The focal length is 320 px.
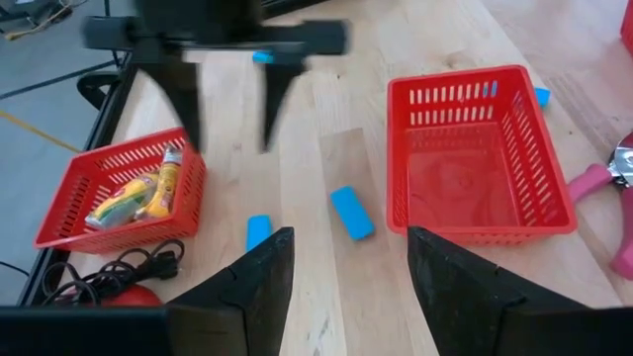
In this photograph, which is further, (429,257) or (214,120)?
(214,120)

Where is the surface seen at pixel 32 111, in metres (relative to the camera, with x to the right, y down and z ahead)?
(-2.128, -0.526, 2.348)

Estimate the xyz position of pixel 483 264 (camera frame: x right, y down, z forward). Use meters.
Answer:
(0.039, 0.020, 0.075)

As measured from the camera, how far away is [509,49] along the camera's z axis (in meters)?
0.359

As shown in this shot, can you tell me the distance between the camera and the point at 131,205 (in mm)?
315

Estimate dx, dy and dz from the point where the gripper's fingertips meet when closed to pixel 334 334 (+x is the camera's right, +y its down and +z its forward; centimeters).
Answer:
(0.2, 9.8, 13.6)

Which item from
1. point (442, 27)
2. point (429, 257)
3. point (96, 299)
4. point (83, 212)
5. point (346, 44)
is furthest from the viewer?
point (442, 27)

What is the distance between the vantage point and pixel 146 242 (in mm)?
322

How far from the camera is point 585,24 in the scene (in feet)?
1.151

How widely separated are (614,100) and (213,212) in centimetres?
40.2

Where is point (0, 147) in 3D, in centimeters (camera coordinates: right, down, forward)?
(-224.1, -24.2, 223.1)

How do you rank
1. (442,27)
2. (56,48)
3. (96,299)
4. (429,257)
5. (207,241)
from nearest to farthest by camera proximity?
(429,257) < (96,299) < (207,241) < (442,27) < (56,48)

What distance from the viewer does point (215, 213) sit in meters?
0.339

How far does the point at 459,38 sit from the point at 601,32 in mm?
140

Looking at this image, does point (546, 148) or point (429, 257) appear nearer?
point (429, 257)

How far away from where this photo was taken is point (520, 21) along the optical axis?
37.9 centimetres

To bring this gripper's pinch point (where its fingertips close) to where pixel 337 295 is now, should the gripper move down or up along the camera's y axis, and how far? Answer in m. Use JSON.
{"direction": "down", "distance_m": 0.073}

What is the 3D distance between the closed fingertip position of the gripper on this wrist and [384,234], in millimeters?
178

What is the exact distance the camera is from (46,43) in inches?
118.66

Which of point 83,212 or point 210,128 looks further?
point 210,128

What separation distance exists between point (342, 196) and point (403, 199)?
0.184ft

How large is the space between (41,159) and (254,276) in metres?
2.645

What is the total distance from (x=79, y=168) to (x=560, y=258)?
471 mm

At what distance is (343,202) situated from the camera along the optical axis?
0.294 metres

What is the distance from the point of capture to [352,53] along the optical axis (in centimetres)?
42.4

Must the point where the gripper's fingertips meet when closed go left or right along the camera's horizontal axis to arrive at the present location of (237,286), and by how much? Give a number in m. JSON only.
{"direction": "left", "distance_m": 0.027}

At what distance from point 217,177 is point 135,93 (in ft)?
0.869
